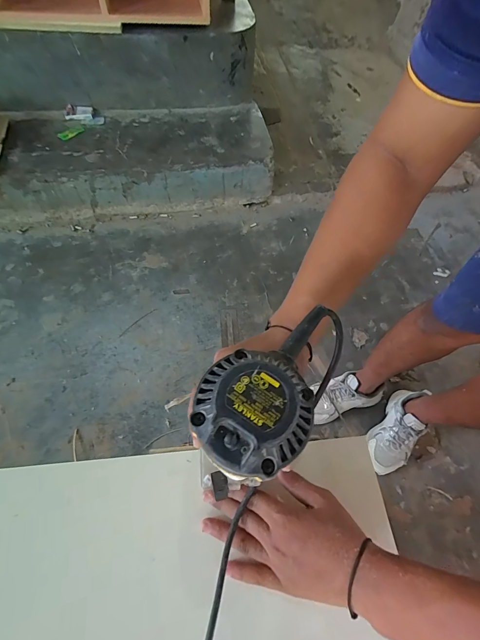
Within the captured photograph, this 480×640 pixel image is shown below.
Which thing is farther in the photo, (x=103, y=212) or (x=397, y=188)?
(x=103, y=212)

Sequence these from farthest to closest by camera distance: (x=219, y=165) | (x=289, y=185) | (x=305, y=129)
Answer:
(x=305, y=129) → (x=289, y=185) → (x=219, y=165)

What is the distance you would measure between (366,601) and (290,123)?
173.2 cm

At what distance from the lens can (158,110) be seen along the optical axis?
48.68 inches

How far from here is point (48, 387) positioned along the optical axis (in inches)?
34.31

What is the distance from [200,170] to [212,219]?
0.713ft

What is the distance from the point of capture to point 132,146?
1.102m

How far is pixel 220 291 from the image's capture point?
3.534 ft

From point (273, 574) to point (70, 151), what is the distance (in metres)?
1.311

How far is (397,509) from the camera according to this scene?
30.55 inches

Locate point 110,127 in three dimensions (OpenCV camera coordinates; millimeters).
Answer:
(-498, -742, 1168)

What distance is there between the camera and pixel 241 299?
3.485 ft

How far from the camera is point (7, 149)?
1.041 m

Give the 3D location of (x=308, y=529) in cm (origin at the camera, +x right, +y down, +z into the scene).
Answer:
(6.2, 18.8, 27.3)

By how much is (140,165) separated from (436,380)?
130.6 centimetres

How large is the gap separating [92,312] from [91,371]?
0.207 m

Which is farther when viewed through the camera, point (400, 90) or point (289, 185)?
point (289, 185)

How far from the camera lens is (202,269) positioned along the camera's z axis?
1121 mm

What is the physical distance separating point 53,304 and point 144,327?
319 mm

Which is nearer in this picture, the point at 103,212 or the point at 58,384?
the point at 58,384

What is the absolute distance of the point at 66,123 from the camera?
1169mm

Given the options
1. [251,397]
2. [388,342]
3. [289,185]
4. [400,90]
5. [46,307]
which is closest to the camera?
[251,397]

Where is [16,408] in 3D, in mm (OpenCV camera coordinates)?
(-620, 246, 840)
